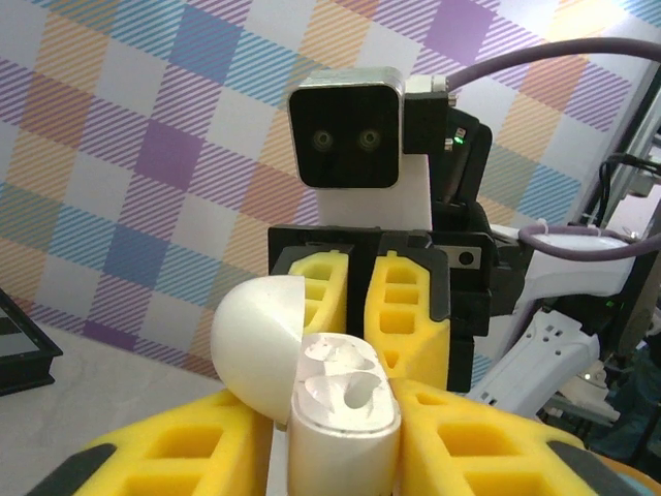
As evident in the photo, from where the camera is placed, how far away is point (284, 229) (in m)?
0.177

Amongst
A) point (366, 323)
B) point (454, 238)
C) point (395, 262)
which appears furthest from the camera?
point (454, 238)

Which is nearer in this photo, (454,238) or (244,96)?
(454,238)

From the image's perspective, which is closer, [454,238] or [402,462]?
[402,462]

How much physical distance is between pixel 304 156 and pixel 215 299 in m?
0.574

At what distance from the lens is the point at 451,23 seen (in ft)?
2.072

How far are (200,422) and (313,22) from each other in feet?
2.174

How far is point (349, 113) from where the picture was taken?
5.72 inches

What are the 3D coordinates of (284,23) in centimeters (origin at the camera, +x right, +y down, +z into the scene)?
(-6.1, -34.3, 61.2)

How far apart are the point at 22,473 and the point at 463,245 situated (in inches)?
17.55

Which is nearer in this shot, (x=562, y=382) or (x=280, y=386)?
(x=280, y=386)

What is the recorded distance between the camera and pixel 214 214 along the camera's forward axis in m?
0.662

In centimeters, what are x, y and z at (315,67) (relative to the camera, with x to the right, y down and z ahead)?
(-1.4, -28.3, 62.9)

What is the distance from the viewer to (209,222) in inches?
26.16

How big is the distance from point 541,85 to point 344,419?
75.9 centimetres

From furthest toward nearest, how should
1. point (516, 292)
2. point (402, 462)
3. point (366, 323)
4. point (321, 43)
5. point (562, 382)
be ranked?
1. point (321, 43)
2. point (562, 382)
3. point (516, 292)
4. point (366, 323)
5. point (402, 462)

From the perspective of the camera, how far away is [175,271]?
67.6 centimetres

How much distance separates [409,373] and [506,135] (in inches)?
26.64

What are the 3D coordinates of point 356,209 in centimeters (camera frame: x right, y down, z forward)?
(1.4, -1.8, 18.1)

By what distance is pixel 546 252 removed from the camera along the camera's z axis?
0.989 ft

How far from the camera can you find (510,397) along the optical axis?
15.81 inches

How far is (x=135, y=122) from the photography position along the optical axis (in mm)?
624

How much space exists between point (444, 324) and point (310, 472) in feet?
0.208
